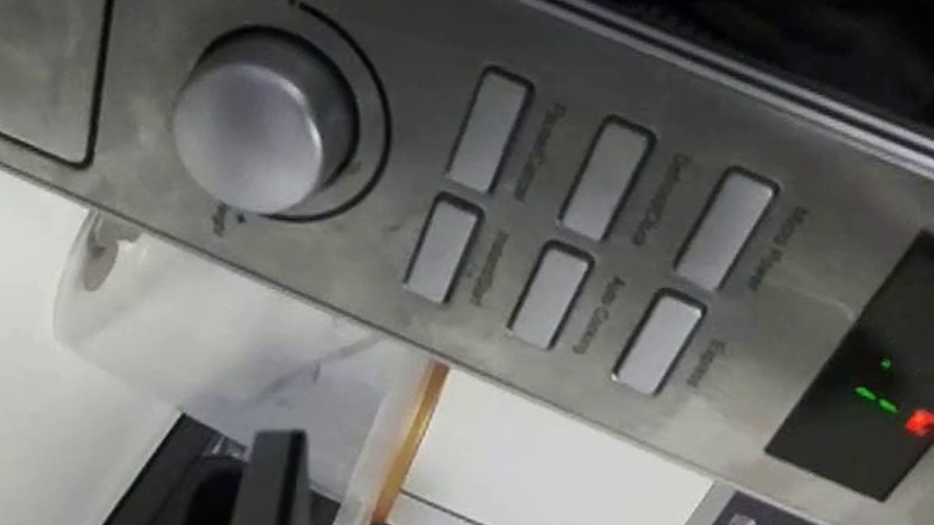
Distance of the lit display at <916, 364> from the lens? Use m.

0.211m.

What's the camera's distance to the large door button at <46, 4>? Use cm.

22.8cm.

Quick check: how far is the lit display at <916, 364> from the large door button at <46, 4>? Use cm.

16.7cm.

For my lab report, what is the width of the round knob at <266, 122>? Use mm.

30mm.

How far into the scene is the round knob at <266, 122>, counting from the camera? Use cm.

21.4cm.

